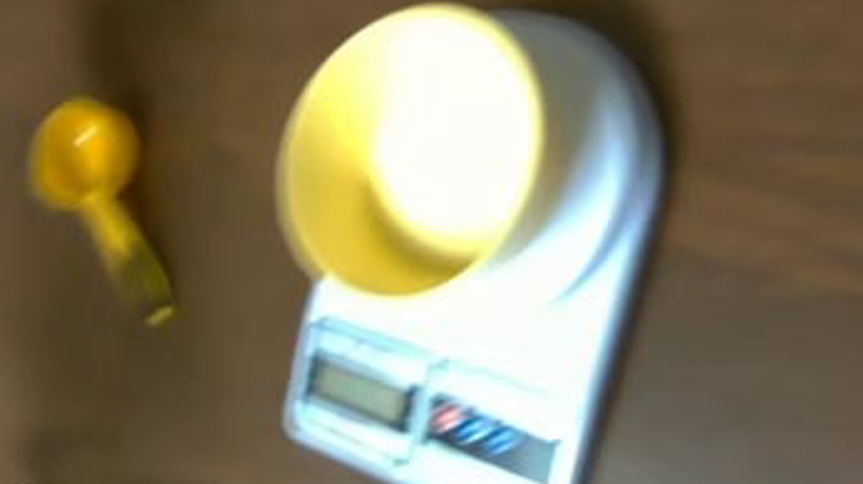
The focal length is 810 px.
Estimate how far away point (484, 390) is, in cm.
35.4
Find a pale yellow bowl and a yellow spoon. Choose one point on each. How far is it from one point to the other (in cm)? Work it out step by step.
Pale yellow bowl: pixel (412, 135), depth ≈ 36.8 cm
Yellow spoon: pixel (88, 145), depth ≈ 50.8 cm
Offset across the image ≈ 21.1 cm
Depth offset = 50.8 - 36.8 = 14.0 cm
Total distance = √(offset across the image² + depth offset²) = √(21.1² + 14.0²) = 25.3 cm
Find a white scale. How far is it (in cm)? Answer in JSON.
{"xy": [452, 378], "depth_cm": 36.3}
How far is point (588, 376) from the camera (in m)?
0.33
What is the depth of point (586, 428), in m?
0.33
